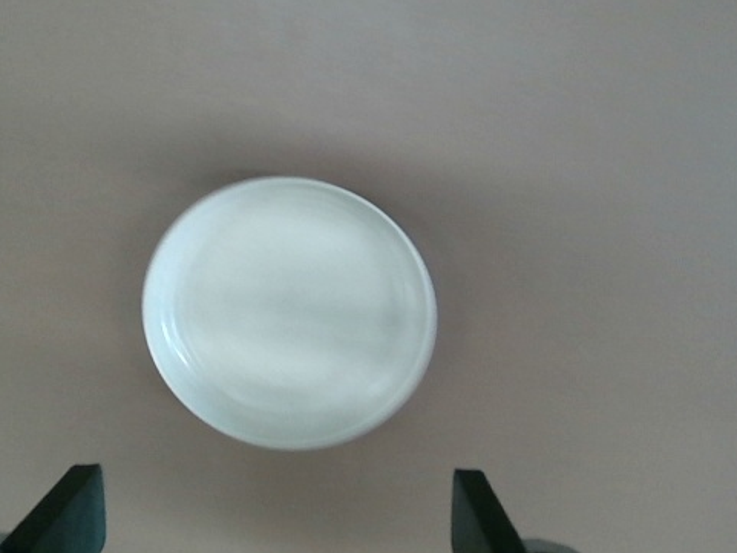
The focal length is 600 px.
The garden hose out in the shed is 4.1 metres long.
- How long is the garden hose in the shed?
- 4.1 metres
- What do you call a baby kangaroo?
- a joey
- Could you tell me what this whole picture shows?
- A round, pale, shiny plate sits on a plain beige-grey surface, seen from above. Two dark gripper fingers poke in at the bottom edge. The picture is a little blurry, and there's soft shadow around the plate.
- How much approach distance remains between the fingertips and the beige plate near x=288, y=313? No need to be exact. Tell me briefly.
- Close to 26cm.
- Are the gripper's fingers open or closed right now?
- open
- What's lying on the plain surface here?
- a round white plate
